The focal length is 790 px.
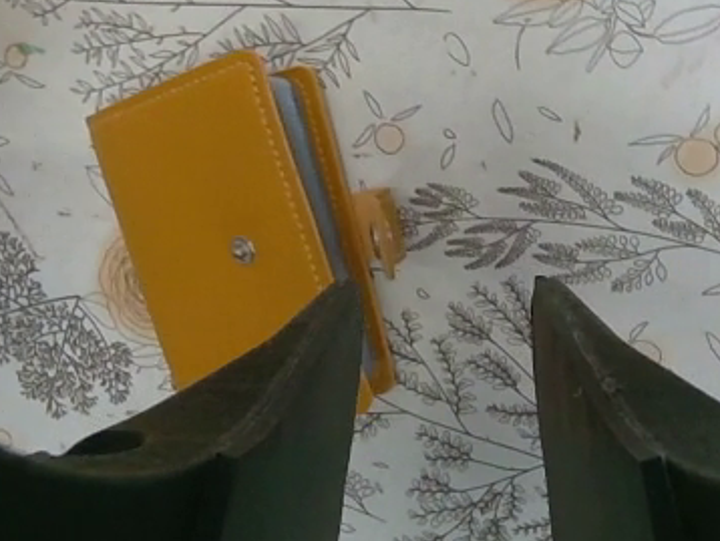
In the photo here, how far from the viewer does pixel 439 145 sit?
23.2cm

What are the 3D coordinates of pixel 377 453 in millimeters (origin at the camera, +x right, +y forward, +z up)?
(6, 264, -59)

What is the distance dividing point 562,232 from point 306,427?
0.485 feet

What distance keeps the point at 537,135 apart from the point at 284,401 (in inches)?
6.02

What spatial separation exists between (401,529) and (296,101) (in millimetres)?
144

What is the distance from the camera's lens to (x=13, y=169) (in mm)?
283

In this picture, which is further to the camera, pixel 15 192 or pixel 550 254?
pixel 15 192

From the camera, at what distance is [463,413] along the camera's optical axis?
0.824 feet

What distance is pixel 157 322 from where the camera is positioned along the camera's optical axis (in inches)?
10.28

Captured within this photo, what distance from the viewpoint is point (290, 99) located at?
8.71 inches

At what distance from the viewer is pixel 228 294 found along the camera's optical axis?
0.786ft

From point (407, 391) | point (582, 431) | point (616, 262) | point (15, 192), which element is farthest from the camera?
point (15, 192)

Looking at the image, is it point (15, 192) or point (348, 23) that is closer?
point (348, 23)

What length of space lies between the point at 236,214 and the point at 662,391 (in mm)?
157

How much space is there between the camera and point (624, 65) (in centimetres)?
20.9

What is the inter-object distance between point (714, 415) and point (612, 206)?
0.145 meters

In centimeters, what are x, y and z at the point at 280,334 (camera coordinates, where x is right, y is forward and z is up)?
(-1.1, 11.6, -0.9)

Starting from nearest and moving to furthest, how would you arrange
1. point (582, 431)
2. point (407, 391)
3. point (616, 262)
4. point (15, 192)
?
point (582, 431) → point (616, 262) → point (407, 391) → point (15, 192)

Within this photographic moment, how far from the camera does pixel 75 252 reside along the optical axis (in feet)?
0.929

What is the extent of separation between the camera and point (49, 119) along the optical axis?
0.898 feet

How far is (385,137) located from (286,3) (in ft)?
0.166

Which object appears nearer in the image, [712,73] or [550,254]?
[712,73]

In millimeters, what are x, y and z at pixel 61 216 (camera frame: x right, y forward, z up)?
(-101, 281, 19)
